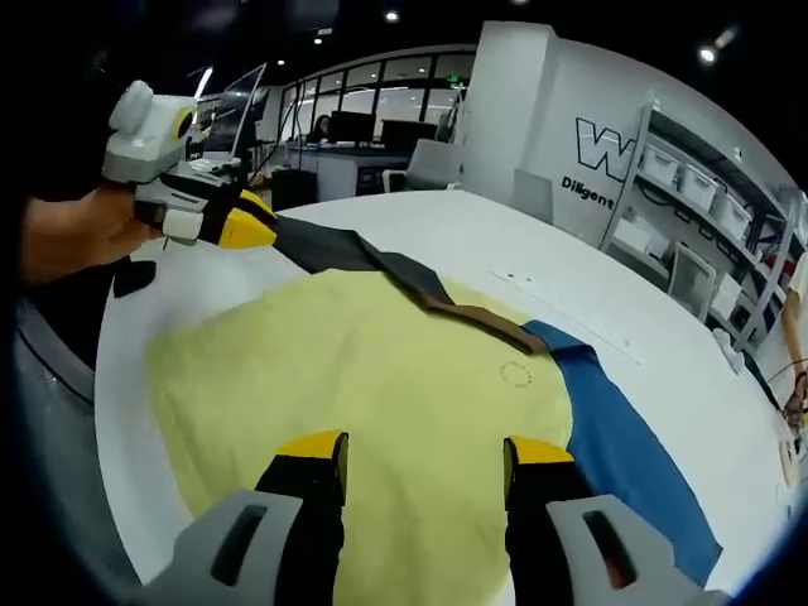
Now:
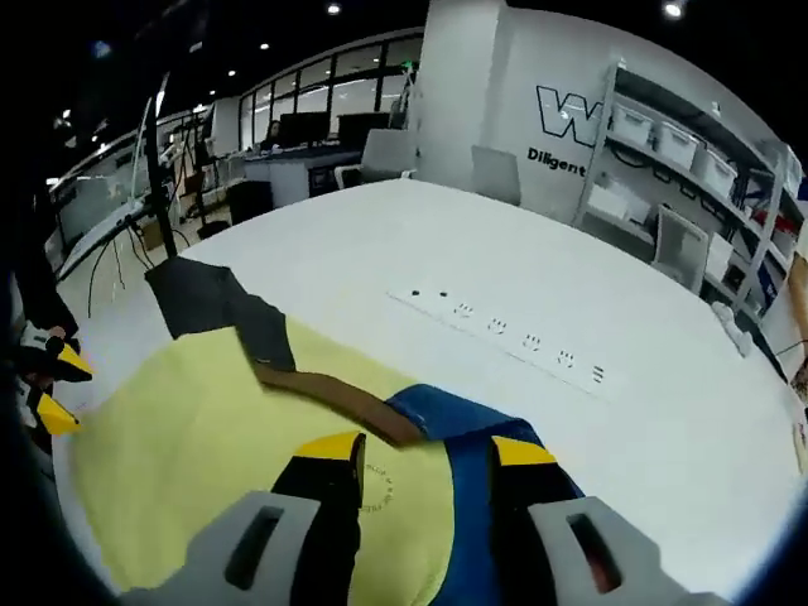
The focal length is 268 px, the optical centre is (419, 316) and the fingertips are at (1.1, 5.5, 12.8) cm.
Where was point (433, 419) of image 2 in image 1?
[549, 338]
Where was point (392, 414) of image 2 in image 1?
[526, 334]
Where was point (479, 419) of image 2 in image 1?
[571, 341]
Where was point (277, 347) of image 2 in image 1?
[435, 289]
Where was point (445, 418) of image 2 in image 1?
[555, 338]
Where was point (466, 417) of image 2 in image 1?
[565, 339]
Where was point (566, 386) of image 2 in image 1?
[608, 345]
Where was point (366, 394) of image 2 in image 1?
[508, 321]
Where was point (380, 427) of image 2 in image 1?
[521, 340]
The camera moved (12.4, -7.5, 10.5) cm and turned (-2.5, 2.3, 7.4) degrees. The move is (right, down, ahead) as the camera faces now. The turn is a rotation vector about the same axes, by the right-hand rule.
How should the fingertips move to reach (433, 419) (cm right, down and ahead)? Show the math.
Same point in image 1: (549, 338)
Lens distortion: small
Corrected for the turn = (549, 338) rotated by (2.5, -2.3, -7.4) degrees = (537, 310)
Parallax in y = 310 - 419 = -109 px
Pixels from centre = 310 - 316 = -6 px
Depth = (focal length * move down - pixels from centre * move ahead) / parallax = (268 * (-7.5) - (-6) * 10.5) / (-109) = (-2010 - (-63)) / (-109) = -1947 / (-109) = 17.9 cm
Right of the camera: about 1.0 cm
Down from the camera: about 7.3 cm
From the fingertips = (right, down, depth) - fingertips = (1.0, 7.3, 17.9) - (1.1, 5.5, 12.8) = (-0.1, 1.8, 5.1) cm
Between the fingers? no
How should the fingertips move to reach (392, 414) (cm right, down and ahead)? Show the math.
Same point in image 1: (526, 334)
Lens distortion: too large to triangulate
Estimated depth: about 17.2 cm
Right of the camera: about -1.9 cm
Down from the camera: about 6.7 cm
From the fingertips = (right, down, depth) - fingertips = (-1.9, 6.7, 17.2) - (1.1, 5.5, 12.8) = (-3.0, 1.2, 4.4) cm
Between the fingers? no
